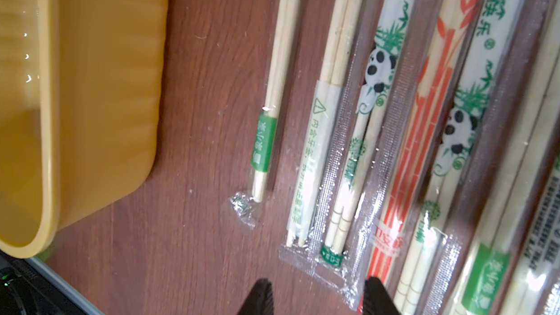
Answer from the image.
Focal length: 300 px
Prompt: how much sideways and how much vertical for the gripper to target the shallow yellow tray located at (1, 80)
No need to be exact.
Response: 230 mm to the left, 21 mm up

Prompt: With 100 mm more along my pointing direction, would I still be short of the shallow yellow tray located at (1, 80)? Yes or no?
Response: Yes

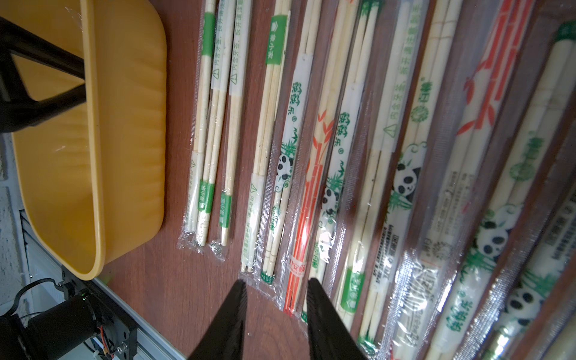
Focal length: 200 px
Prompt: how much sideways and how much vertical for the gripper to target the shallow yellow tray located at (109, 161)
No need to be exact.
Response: 125 mm to the left, 33 mm up

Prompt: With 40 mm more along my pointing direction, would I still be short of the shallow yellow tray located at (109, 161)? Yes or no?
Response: Yes

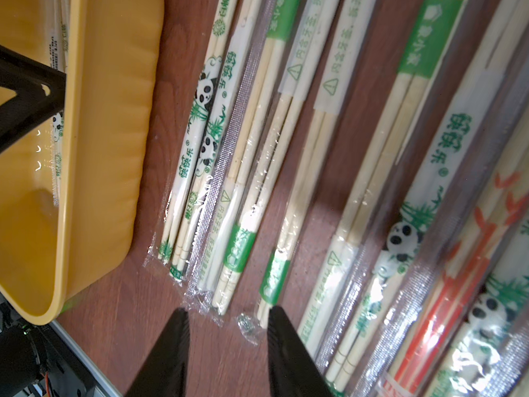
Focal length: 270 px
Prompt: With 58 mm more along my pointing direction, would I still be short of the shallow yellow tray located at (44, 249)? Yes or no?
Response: Yes

